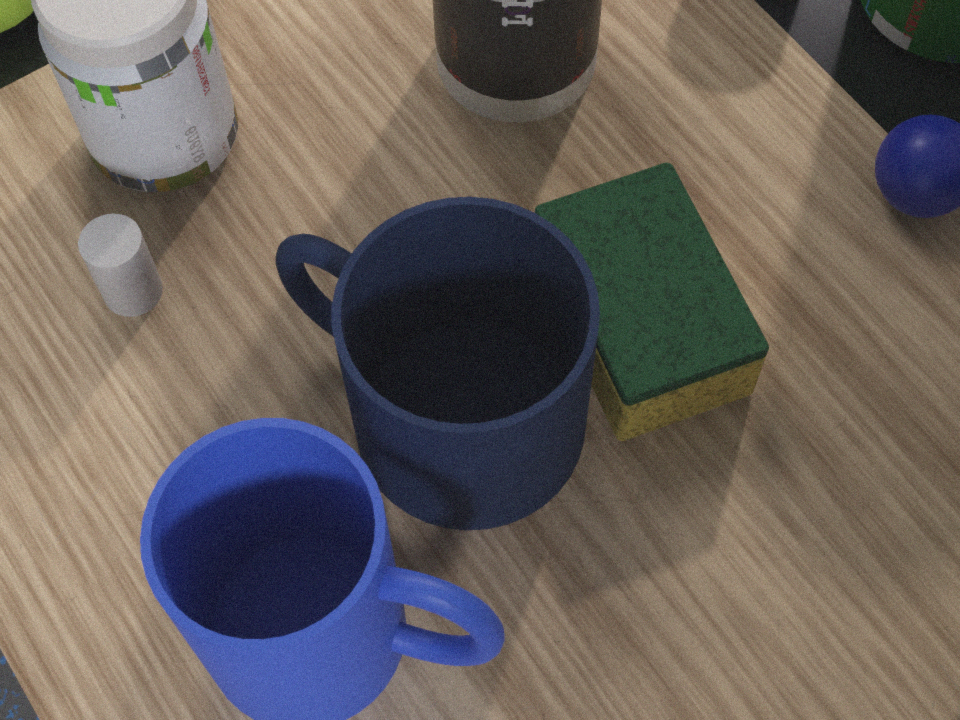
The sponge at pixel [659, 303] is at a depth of 51.9 cm.
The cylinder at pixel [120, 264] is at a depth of 52.9 cm.
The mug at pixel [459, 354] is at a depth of 54.8 cm.
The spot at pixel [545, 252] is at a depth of 48.8 cm.
